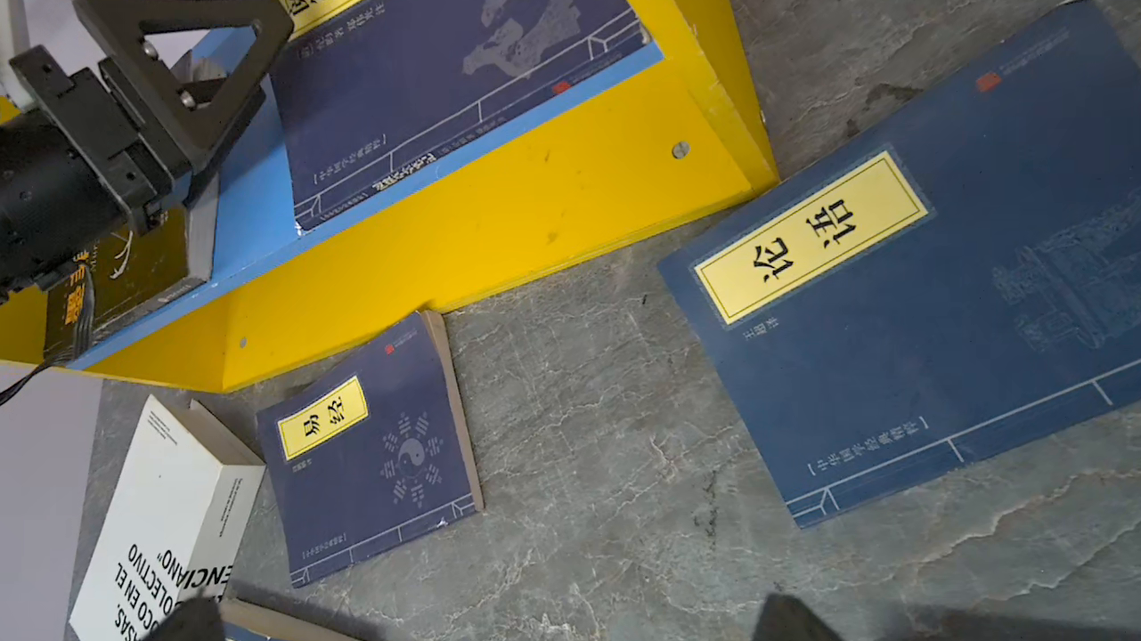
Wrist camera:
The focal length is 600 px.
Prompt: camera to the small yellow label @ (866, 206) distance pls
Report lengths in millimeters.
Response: I'd estimate 263 millimetres.

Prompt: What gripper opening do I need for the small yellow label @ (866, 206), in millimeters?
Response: Somewhere near 30 millimetres.

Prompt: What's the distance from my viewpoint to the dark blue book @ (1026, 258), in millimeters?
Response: Looks like 235 millimetres.

